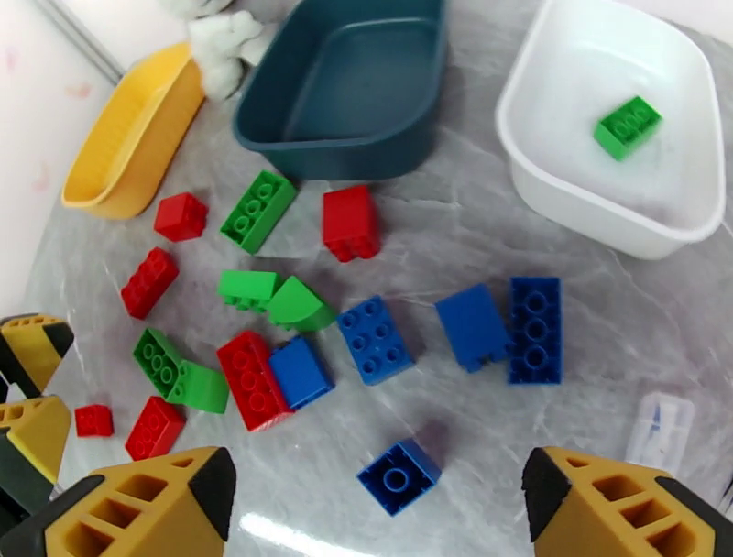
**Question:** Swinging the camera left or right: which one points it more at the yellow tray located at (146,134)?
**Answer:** left

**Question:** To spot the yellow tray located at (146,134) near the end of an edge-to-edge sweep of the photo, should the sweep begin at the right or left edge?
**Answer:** right

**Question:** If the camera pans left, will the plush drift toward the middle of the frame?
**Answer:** yes

